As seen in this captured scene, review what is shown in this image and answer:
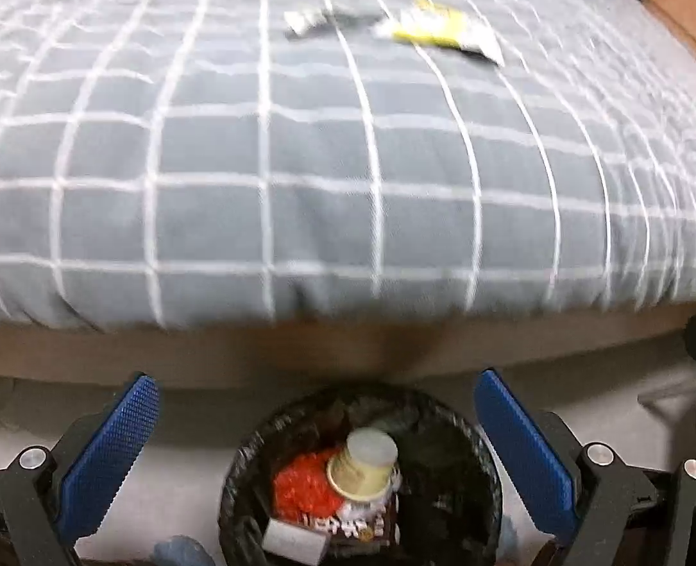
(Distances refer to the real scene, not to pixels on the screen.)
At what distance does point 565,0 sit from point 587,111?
0.435 meters

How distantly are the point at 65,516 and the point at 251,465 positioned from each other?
31.1 cm

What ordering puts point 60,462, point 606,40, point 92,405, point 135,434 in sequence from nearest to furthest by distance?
1. point 60,462
2. point 135,434
3. point 606,40
4. point 92,405

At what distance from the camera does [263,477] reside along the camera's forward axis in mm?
371

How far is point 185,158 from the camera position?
0.492 feet

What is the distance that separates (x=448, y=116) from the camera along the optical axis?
0.182m

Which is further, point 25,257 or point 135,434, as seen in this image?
point 25,257

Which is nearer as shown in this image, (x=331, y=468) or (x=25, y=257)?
(x=25, y=257)

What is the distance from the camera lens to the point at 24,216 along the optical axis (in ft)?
0.438

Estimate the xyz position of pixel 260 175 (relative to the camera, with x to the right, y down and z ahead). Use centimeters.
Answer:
(-3.5, -4.4, 15.5)

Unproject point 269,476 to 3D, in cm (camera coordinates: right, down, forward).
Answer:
(-8.2, 21.2, 38.9)

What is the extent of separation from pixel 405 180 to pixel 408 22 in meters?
0.161

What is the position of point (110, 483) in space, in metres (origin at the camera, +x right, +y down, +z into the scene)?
(-0.055, 0.049, 0.073)

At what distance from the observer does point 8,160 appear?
0.132 m

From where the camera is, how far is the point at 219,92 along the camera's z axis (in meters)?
0.165

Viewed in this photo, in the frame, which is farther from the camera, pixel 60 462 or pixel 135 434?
pixel 135 434

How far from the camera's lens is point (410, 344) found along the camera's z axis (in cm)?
29.6

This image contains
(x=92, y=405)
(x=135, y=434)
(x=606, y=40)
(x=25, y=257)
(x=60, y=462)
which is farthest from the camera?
(x=92, y=405)

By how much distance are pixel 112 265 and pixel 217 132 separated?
0.073 metres

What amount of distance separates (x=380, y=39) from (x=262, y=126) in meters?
0.121

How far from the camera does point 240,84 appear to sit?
6.67 inches

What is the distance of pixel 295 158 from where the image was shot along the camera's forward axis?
159 mm

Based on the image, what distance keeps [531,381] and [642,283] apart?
0.527 meters
